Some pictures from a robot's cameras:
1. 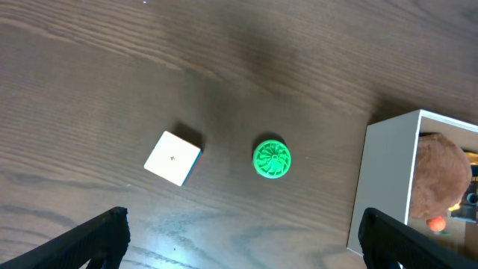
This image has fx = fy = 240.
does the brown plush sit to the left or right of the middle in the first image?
right
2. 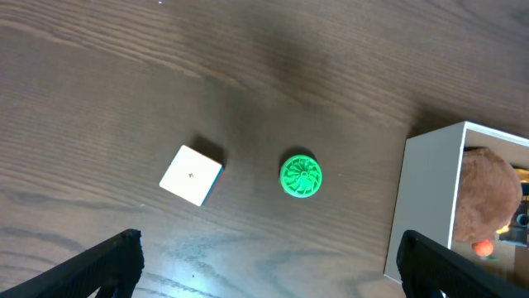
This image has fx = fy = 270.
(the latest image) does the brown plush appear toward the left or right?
right
